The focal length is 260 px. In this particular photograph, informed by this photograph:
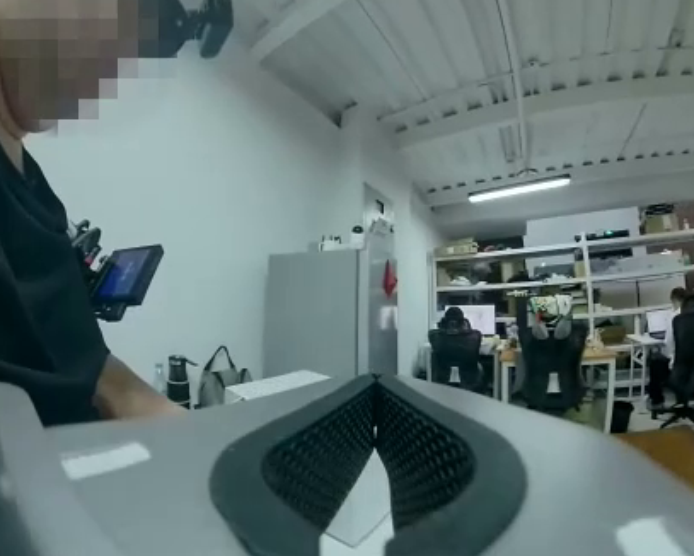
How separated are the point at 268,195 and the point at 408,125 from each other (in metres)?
1.578

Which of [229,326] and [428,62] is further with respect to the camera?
[428,62]

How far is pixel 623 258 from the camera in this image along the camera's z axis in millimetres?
2830

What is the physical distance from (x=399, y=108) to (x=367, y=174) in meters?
0.735

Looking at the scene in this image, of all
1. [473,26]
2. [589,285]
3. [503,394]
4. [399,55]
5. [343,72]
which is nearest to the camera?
[473,26]

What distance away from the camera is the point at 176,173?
1.044 metres

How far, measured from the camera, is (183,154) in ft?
3.479

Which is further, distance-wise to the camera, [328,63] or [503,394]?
[503,394]

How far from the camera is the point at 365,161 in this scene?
188.0 cm

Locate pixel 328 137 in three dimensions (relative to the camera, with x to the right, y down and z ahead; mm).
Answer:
(-171, -1105, 1879)

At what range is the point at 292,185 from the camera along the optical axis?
5.261 feet

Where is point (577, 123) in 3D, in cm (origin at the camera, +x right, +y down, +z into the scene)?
(220.1, -147.7, 164.7)

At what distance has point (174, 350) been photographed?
3.399 ft

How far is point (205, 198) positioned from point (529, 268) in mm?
4568

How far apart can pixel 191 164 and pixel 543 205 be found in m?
3.918

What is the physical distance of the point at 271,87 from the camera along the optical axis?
4.718 ft

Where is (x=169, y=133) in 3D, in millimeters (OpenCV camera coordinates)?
(-847, -640, 997)

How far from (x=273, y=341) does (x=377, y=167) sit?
1564 millimetres

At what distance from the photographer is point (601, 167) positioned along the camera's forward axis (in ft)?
7.064

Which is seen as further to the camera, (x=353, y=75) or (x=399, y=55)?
(x=353, y=75)

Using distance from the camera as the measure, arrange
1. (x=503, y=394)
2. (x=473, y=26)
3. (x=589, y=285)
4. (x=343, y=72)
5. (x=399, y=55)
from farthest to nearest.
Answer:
(x=589, y=285) > (x=503, y=394) > (x=343, y=72) > (x=399, y=55) > (x=473, y=26)

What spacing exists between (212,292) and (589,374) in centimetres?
328.6

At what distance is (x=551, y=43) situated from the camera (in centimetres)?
97.6
